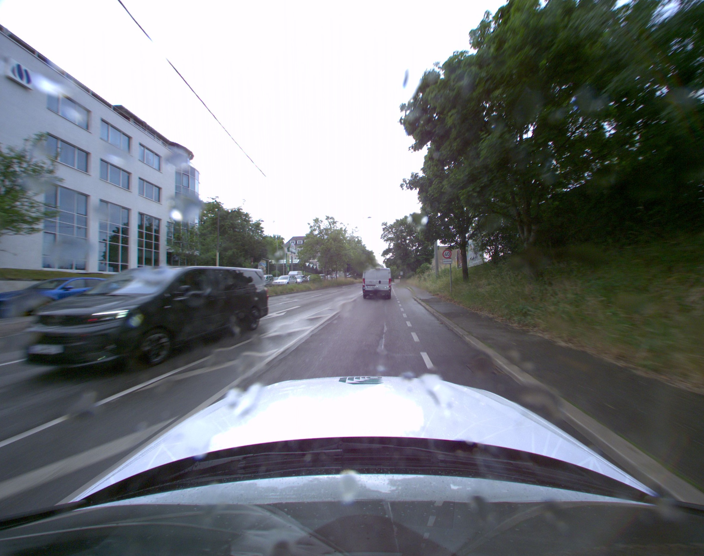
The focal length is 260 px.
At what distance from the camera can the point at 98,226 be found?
70.7ft

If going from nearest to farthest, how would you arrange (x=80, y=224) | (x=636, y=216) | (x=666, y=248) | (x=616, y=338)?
(x=616, y=338)
(x=666, y=248)
(x=636, y=216)
(x=80, y=224)

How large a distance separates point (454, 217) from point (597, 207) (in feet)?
33.4

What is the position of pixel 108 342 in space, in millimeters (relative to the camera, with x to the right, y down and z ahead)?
(-3942, 1034, 4175)

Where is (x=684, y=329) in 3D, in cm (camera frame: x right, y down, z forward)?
(506, 81, 407)

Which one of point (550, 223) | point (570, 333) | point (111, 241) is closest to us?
point (570, 333)

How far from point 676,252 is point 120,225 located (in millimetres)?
33786

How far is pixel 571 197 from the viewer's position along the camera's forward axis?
8927 millimetres

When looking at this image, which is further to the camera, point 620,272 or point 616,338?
point 620,272

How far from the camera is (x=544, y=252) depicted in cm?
1249

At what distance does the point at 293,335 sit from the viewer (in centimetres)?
683

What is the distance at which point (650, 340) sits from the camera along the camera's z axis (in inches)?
152

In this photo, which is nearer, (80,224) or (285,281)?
(80,224)

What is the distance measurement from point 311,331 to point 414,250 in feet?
170

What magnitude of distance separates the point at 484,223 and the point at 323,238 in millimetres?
28965

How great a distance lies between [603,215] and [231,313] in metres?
11.4

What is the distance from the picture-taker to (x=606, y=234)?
8.34 metres

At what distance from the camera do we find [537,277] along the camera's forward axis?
9.72 metres

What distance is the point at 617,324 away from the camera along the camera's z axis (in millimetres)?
4523

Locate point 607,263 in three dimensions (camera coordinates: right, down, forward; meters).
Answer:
(7.38, -0.38, 7.76)

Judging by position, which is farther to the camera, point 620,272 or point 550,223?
point 550,223

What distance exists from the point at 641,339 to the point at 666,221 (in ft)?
15.2

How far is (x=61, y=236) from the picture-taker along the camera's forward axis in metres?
19.2
